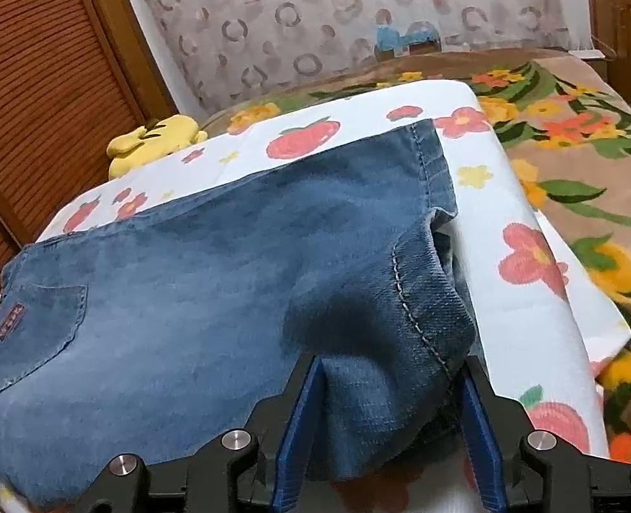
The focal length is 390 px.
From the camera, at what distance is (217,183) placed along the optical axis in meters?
0.397

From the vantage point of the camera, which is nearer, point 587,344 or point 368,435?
point 368,435

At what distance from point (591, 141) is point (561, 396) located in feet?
2.408

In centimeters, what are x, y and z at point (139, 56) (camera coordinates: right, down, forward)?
(-99.5, -105.4, 181.9)

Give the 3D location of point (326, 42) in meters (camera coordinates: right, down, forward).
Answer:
(0.016, -1.084, 1.840)

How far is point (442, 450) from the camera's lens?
0.428 feet

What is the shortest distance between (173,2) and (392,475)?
2341mm

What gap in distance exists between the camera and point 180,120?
1.250m

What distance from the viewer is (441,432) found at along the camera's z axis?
0.130 m

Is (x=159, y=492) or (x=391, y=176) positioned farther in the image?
(x=391, y=176)

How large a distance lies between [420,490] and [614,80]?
2.019m

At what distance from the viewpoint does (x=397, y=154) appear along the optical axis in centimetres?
26.9

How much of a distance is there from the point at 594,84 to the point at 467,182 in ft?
3.199

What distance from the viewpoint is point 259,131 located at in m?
0.464

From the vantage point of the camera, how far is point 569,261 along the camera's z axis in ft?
1.391

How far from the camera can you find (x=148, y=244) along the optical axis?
1.062 ft

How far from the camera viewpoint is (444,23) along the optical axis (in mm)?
1642

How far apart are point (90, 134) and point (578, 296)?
1310 mm

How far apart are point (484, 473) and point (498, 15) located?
2030mm

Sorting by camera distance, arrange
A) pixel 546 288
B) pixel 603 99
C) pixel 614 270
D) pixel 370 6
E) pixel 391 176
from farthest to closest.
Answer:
1. pixel 370 6
2. pixel 603 99
3. pixel 614 270
4. pixel 391 176
5. pixel 546 288

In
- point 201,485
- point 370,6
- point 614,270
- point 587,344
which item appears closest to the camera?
point 201,485

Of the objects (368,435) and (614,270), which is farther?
(614,270)

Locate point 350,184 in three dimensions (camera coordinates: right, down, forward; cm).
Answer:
(2.3, -4.8, 26.9)
